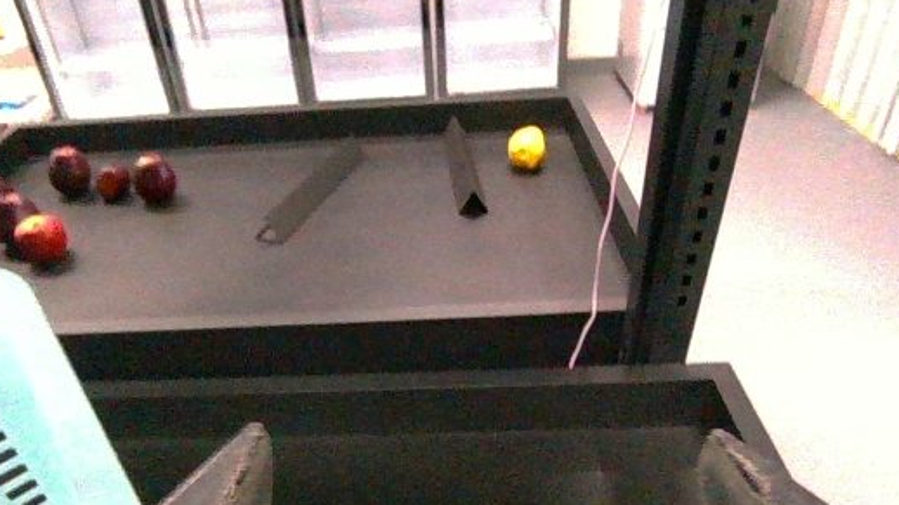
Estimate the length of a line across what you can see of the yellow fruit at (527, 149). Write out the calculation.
True size ≈ 8.8 cm
Endpoints: (527, 125), (527, 172)
Size in the image = 172 - 125 = 47 px
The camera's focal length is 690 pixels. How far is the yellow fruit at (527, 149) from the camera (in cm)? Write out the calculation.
Distance from the camera = focal length × true size / size in the image = 690 × 8.8 / 47 = 129.2 cm
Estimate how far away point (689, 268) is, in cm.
67.3
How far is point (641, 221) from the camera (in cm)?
70.8
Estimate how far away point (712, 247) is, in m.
0.659
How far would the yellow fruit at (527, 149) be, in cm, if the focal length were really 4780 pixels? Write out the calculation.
Distance from the camera = focal length × true size / size in the image = 4780 × 8.8 / 47 = 895.0 cm
